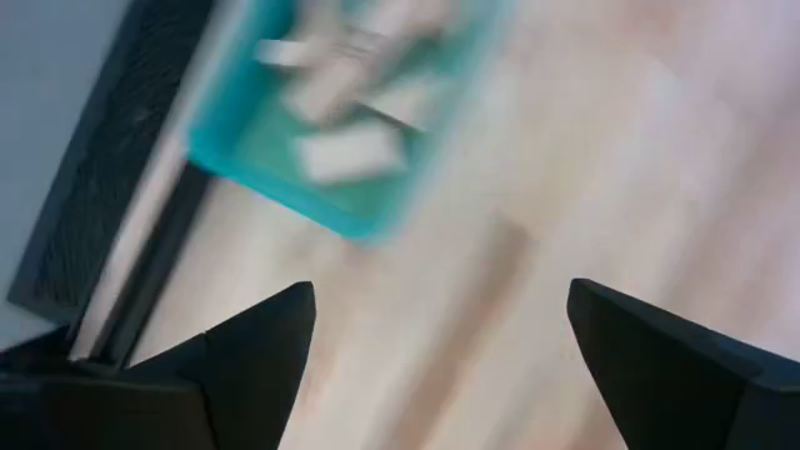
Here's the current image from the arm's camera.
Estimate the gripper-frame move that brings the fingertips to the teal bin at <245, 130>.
left: 11.1 cm / up: 2.7 cm / forward: 16.4 cm
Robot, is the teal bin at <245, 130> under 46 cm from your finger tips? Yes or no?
yes
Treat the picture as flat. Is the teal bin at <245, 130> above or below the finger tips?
above
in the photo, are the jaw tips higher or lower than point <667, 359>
higher
